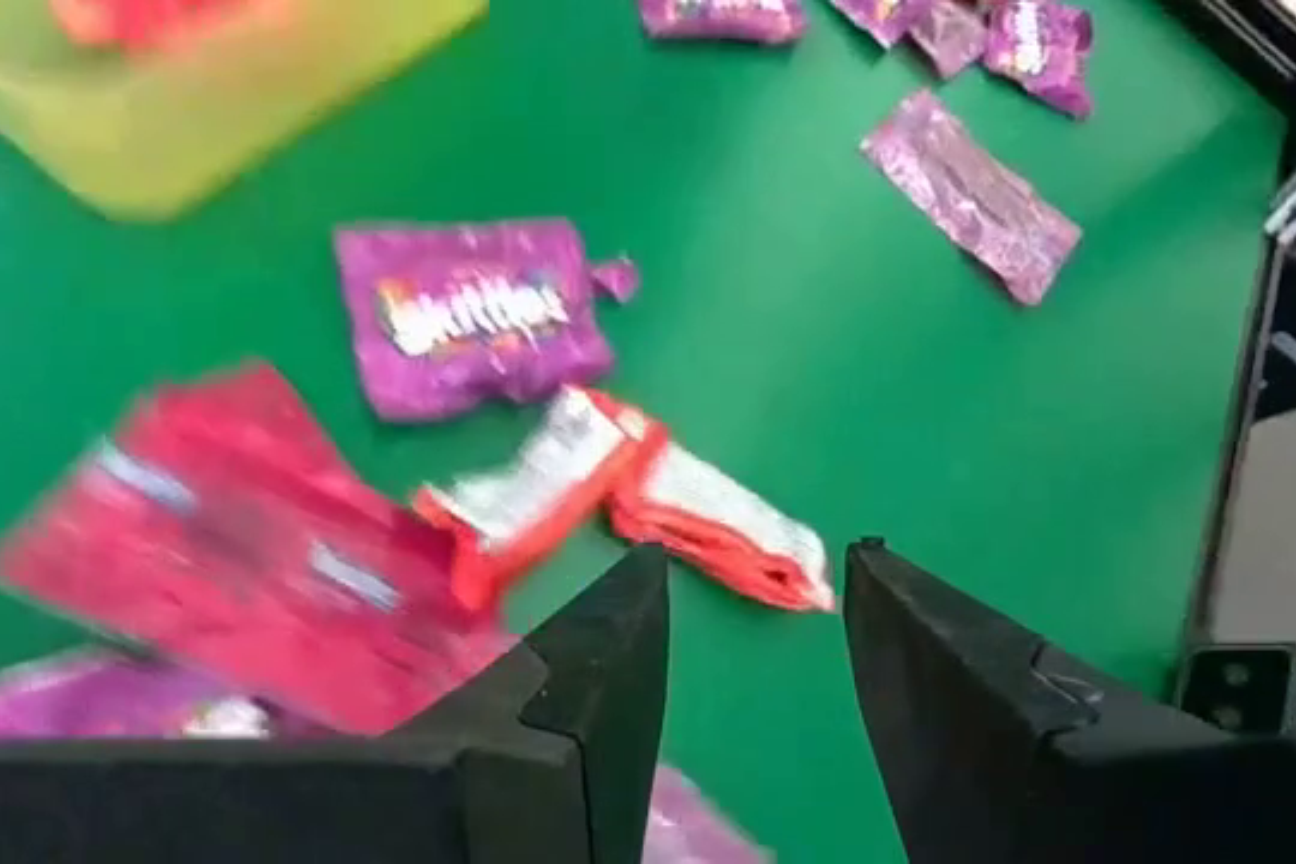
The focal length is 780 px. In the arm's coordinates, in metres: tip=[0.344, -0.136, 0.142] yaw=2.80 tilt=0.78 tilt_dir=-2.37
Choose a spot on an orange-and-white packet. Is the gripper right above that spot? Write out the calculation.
Orange-and-white packet: pixel (632, 500)
Going straight down, the gripper lands at: (530, 645)
Error right in the picture: about 0.028 m
Error up in the picture: about 0.046 m
Picture right, in the arm's axes = (cos(yaw), sin(yaw)) = (cos(2.80), sin(2.80)) = (-0.942, 0.335)
Picture up, in the arm's axes = (-sin(yaw), cos(yaw)) = (-0.335, -0.942)
Move = error right * picture right + error up * picture up = 0.028 * (-0.942, 0.335) + 0.046 * (-0.335, -0.942) = (-0.042, -0.034) m
Target = tip + move = (0.344, -0.136) + (-0.042, -0.034) = (0.302, -0.170) m
Distance to move = sqrt((-0.042)^2 + (-0.034)^2) = 0.054 m
Lined up (within 0.02 m)? 0.054 >= 0.02, so no
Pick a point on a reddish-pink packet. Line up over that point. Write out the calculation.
Reddish-pink packet: pixel (250, 558)
Going straight down, the gripper lands at: (530, 645)
Error right in the picture: about -0.078 m
Error up in the picture: about 0.019 m
Picture right, in the arm's axes = (cos(yaw), sin(yaw)) = (cos(2.80), sin(2.80)) = (-0.942, 0.335)
Picture up, in the arm's axes = (-sin(yaw), cos(yaw)) = (-0.335, -0.942)
Move = error right * picture right + error up * picture up = -0.078 * (-0.942, 0.335) + 0.019 * (-0.335, -0.942) = (0.067, -0.044) m
Target = tip + move = (0.344, -0.136) + (0.067, -0.044) = (0.411, -0.180) m
Distance to move = sqrt(0.067^2 + (-0.044)^2) = 0.080 m
Lined up before moving (within 0.02 m)? 0.080 >= 0.02, so no
